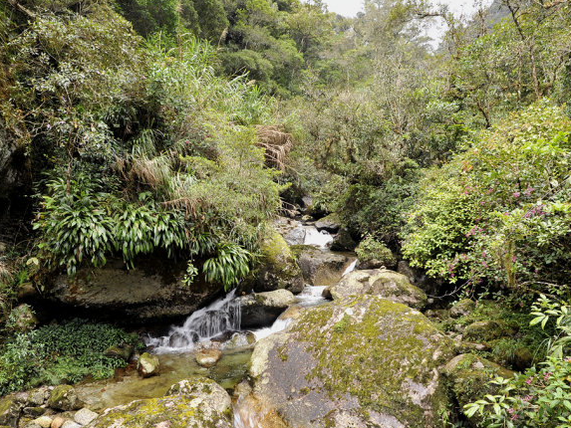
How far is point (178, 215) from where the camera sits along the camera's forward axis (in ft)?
21.5

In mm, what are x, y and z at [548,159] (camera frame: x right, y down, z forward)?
(3234, -663, 4440)

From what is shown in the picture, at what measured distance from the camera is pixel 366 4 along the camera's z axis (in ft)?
124

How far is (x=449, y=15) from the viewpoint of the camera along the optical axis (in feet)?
42.0

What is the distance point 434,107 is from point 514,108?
2108 millimetres

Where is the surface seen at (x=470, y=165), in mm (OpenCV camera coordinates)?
(3466, -898, 6673)

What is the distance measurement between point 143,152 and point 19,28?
13.0 feet

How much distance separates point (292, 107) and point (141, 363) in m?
14.1

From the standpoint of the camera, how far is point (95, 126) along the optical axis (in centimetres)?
632

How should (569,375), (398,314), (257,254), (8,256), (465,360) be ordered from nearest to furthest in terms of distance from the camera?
(569,375) → (465,360) → (398,314) → (8,256) → (257,254)

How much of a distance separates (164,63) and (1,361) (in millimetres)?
6885

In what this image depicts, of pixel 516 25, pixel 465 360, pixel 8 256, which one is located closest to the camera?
pixel 465 360

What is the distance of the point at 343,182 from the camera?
11.8 m

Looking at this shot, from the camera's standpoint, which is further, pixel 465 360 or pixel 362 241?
pixel 362 241

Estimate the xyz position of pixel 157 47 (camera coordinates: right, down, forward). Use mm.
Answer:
(-3637, -4715, 9605)

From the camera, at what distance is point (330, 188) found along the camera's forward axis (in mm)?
12136

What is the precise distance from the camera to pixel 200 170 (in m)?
7.27

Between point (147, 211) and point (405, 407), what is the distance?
5149 millimetres

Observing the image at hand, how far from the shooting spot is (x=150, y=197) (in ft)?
21.9

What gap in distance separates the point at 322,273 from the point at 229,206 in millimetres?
4668

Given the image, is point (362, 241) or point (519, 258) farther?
point (362, 241)

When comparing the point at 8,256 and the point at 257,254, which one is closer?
the point at 8,256

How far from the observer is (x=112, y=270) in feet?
20.6
